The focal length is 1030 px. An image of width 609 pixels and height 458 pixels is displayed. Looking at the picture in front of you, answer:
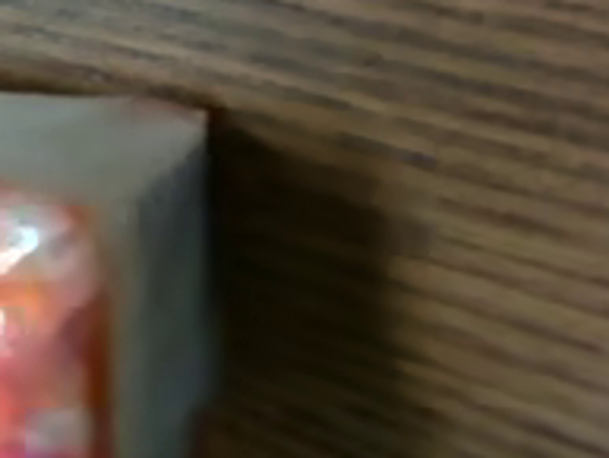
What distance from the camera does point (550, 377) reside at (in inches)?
3.59

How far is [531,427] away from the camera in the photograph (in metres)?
0.094

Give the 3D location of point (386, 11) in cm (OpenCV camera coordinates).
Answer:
(0.6, -1.7, 8.2)

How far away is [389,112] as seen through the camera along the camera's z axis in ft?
0.279

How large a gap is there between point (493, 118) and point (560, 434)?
28 millimetres

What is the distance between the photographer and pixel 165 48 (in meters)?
0.088

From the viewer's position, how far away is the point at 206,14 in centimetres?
8.6

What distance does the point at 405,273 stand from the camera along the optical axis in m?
0.091

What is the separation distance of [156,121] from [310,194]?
14 millimetres

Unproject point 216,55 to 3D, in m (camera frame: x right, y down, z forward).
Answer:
(-0.007, -0.015, 0.087)

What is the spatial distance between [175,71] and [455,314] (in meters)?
0.031

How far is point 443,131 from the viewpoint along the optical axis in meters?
0.085

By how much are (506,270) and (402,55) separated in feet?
0.062

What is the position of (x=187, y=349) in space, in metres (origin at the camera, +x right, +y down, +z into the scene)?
(-0.010, 0.010, 0.090)

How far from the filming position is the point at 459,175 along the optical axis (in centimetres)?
8.6

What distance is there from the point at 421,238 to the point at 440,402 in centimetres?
1.6

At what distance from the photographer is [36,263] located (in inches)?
2.73
